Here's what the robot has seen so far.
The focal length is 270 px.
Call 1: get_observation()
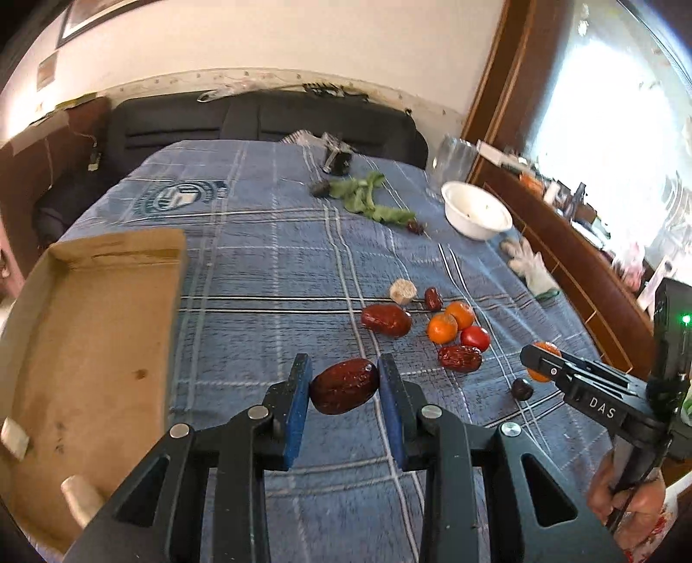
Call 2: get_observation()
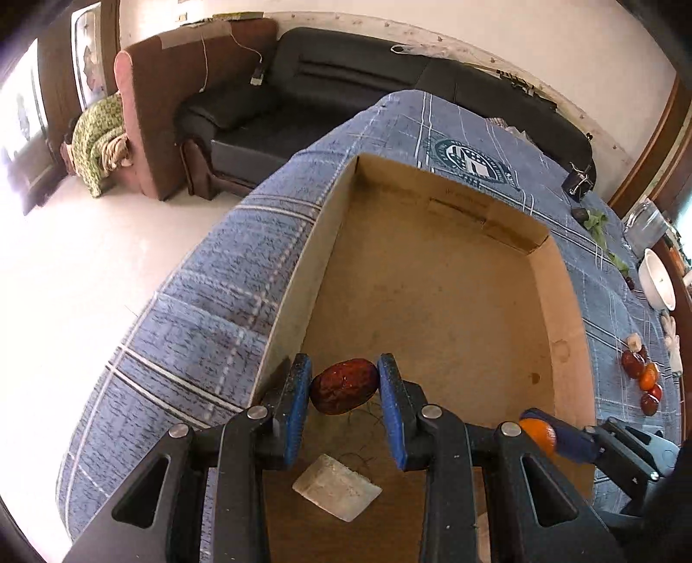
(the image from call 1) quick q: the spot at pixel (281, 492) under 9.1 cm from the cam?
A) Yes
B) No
B
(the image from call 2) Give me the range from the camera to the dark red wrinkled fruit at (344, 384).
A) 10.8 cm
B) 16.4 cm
A
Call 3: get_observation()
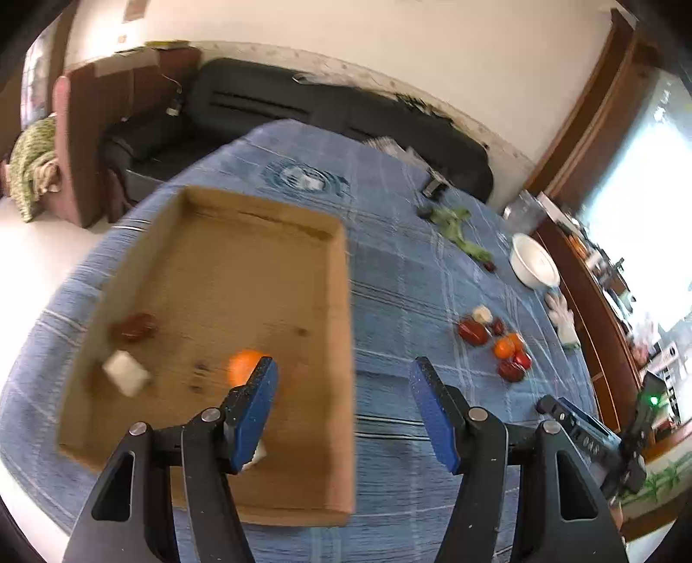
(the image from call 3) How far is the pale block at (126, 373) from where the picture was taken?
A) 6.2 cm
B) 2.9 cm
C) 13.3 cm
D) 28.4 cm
C
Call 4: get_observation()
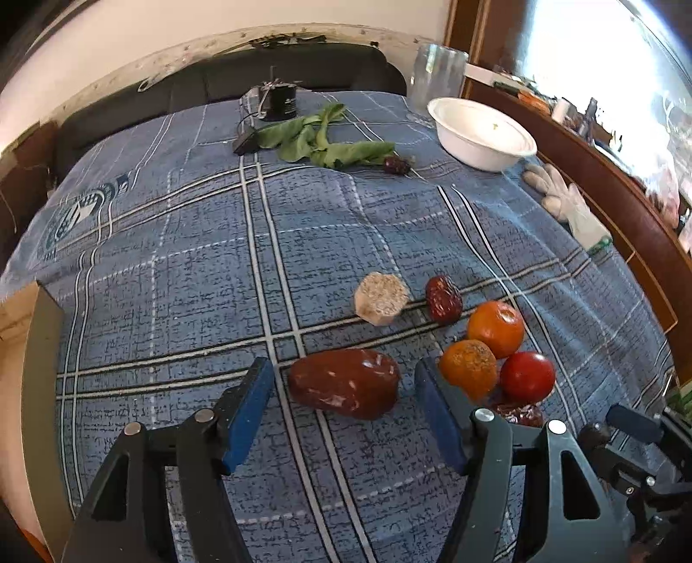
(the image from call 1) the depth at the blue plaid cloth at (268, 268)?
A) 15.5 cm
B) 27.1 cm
B
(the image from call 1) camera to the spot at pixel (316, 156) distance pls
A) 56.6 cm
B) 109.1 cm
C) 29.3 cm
A
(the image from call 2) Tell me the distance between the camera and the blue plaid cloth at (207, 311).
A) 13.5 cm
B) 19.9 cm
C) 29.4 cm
A
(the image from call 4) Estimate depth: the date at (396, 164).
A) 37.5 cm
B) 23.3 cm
B
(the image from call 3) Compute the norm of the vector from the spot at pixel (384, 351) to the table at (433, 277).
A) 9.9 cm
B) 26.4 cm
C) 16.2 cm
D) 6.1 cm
C
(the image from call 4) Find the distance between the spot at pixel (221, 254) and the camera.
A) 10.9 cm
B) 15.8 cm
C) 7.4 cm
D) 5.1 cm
B
